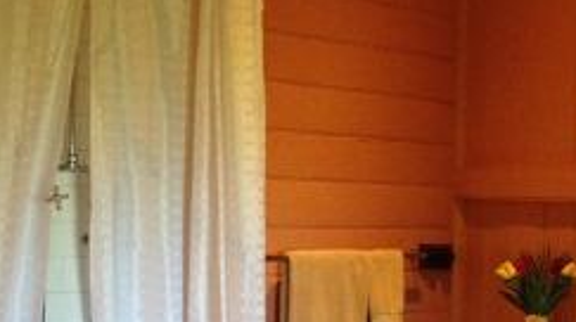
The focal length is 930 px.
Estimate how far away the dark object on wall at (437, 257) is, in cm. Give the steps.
Endpoints: (416, 256), (455, 256)
Physical size ≈ 14.6 cm
Apparent size = 455 - 416 = 39 px
Distance from the camera = focal length · physical size / apparent size = 930 · 14.6 / 39 = 348.2 cm
